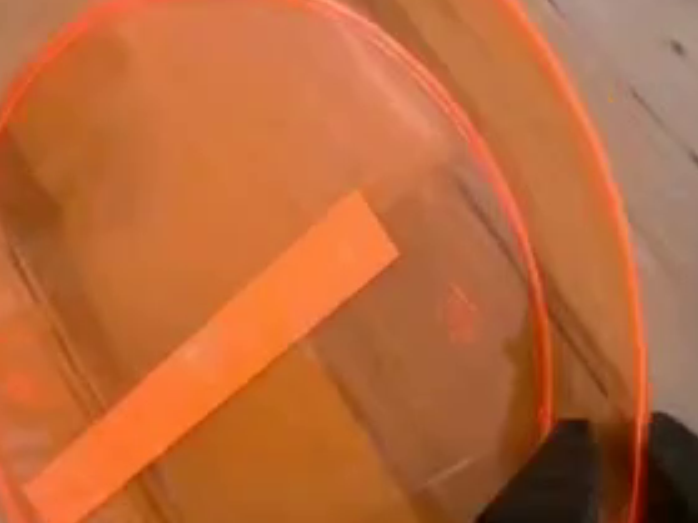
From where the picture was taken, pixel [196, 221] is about 15 cm away.
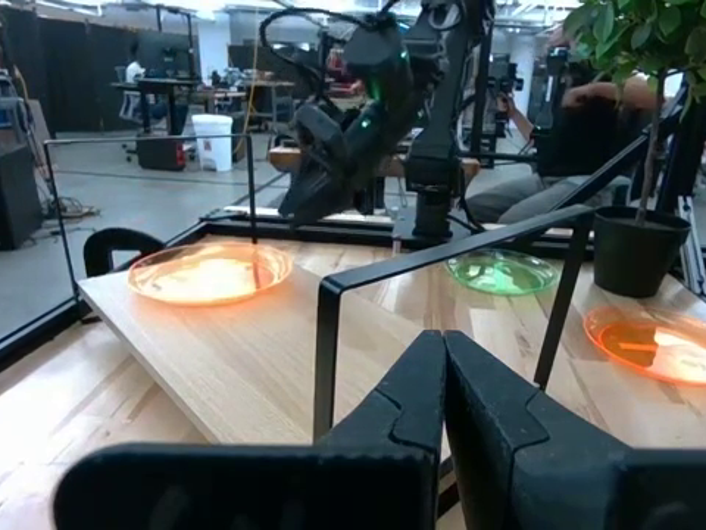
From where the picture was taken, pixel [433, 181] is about 70 cm away.
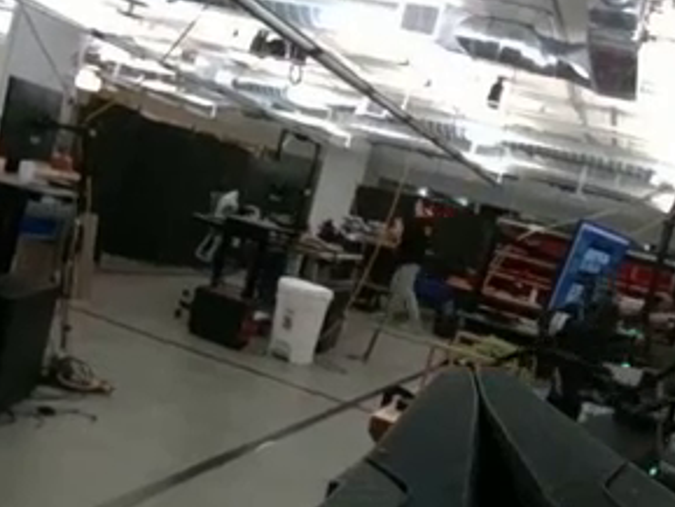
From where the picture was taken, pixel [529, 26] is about 519 cm away.
